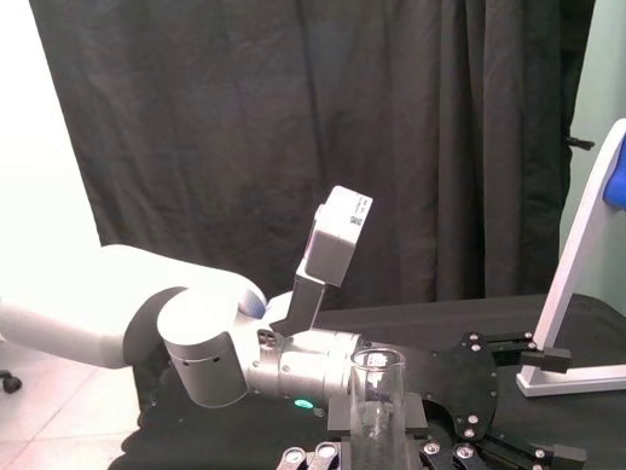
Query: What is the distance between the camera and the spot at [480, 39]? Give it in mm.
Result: Approximately 836 mm.
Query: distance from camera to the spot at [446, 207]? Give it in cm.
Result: It's 96.5 cm away.
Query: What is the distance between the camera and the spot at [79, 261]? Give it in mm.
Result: Estimated at 411 mm.
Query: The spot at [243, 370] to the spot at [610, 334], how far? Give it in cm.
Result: Somewhere around 48.6 cm.
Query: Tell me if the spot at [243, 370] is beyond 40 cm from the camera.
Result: No.
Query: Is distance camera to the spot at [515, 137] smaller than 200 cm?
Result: Yes.
